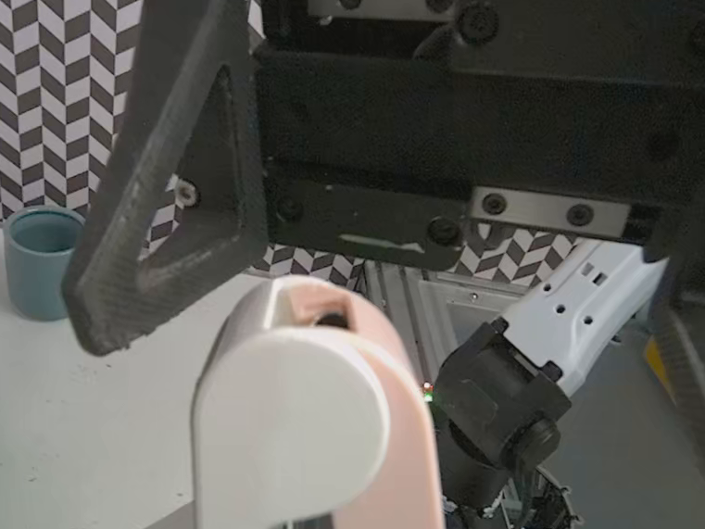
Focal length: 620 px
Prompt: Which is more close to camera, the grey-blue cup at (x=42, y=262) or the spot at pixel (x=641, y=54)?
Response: The spot at pixel (x=641, y=54)

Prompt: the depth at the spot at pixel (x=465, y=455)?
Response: ~46.9cm

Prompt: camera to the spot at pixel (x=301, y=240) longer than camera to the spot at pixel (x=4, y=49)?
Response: Nope

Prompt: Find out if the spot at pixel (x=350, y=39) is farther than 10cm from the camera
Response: Yep

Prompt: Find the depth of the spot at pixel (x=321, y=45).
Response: ~16.1cm

